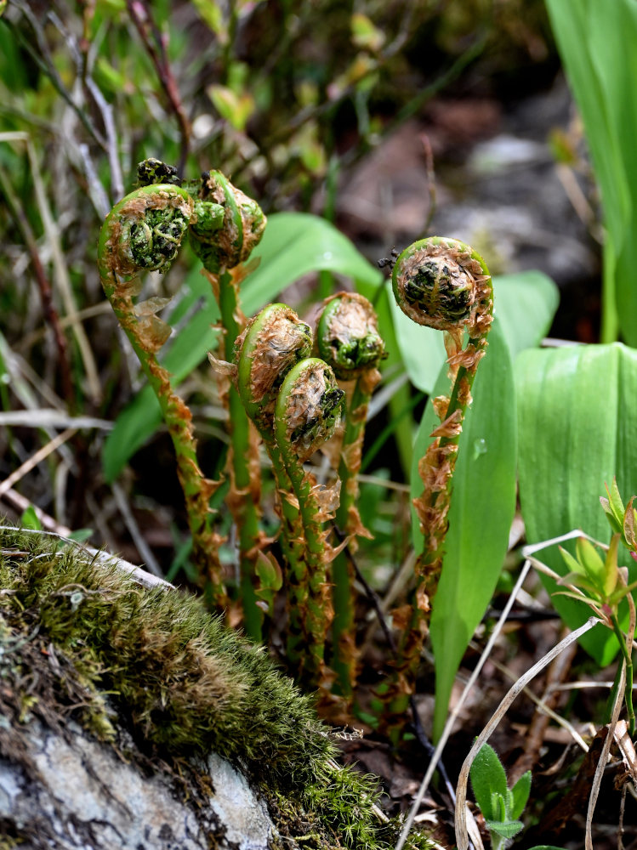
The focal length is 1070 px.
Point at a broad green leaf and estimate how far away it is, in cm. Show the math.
Location: (473, 510)
Edge pixels: (435, 734), (497, 320)
Apparent size = √((497 - 435)² + (734 - 320)²) = 419 px
Physical size ≈ 11.6 cm
Depth = focal length × physical size / apparent size = 1070 × 11.6 / 419 = 29.6 cm
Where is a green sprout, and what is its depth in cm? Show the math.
Location: (223, 261)
Edge pixels: (209, 172), (260, 638)
Apparent size = √((260 - 209)² + (638 - 172)²) = 469 px
Physical size ≈ 11.9 cm
Depth = focal length × physical size / apparent size = 1070 × 11.9 / 469 = 27.1 cm
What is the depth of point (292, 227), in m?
0.394
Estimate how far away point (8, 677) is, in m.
0.224
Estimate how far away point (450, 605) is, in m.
0.302
